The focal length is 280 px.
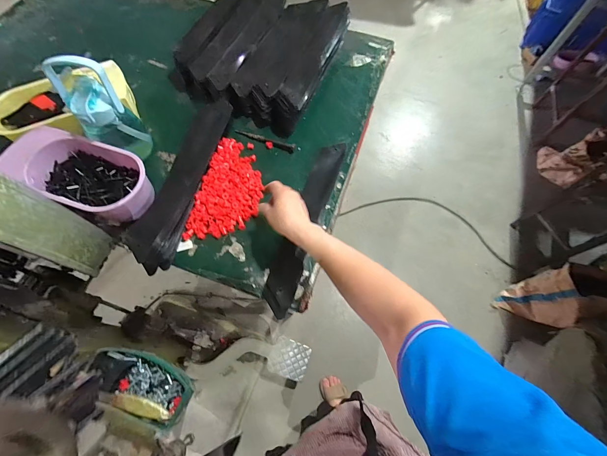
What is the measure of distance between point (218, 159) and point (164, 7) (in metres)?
0.71

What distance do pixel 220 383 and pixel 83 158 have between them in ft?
3.05

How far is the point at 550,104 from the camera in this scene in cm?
157.6

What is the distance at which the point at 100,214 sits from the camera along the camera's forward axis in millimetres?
598

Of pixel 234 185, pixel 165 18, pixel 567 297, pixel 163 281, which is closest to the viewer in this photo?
pixel 234 185

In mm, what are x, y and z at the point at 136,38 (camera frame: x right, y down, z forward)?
(-530, -600, 898)

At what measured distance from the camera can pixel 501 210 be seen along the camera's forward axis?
1.46 metres

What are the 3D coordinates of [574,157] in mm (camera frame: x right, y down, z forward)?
(1299, -338, 1360)

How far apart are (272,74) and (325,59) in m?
0.17

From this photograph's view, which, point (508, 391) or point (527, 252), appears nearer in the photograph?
point (508, 391)

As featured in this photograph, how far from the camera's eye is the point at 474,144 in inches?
65.41

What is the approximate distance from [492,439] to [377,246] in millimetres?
1404

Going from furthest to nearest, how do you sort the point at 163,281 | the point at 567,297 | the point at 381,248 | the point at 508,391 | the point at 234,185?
the point at 381,248, the point at 163,281, the point at 567,297, the point at 234,185, the point at 508,391

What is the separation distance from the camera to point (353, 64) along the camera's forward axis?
825mm

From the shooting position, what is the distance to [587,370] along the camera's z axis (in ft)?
3.02

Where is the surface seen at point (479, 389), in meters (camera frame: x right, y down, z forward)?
(0.140, 0.129, 0.226)

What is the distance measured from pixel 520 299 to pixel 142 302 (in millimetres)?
1719

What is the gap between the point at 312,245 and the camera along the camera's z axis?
0.44 m

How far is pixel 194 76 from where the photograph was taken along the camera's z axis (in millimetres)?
734

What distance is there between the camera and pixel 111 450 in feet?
1.23

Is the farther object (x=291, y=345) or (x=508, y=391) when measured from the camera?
(x=291, y=345)

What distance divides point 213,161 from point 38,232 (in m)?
0.34

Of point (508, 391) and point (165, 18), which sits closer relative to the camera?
point (508, 391)
